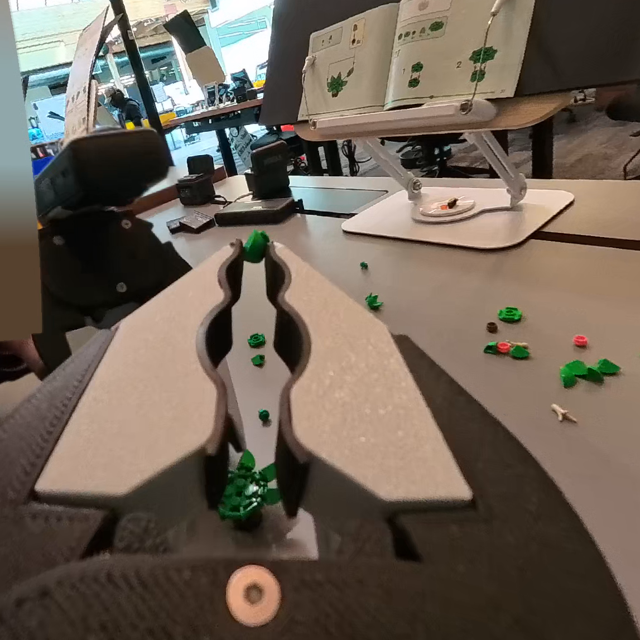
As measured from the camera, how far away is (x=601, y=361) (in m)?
0.297

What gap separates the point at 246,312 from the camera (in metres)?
0.449

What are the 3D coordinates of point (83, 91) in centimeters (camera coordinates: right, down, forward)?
(-73.4, -70.9, 124.8)

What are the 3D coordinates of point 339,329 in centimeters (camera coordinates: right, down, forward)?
(0.3, 0.2, 9.8)

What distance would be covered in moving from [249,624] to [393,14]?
1.706 feet

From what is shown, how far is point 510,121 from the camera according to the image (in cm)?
38.1

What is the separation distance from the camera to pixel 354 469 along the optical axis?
0.232 ft

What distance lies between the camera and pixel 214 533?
242 mm

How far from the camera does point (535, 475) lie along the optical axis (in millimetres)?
75

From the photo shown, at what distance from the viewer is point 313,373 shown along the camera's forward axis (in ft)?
0.285

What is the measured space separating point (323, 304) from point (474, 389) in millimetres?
226

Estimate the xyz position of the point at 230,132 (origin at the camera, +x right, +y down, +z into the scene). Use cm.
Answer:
(-79.8, -164.1, 372.2)

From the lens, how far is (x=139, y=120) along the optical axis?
247.9 centimetres

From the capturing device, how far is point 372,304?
0.406m

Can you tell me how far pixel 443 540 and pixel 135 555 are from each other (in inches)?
1.57
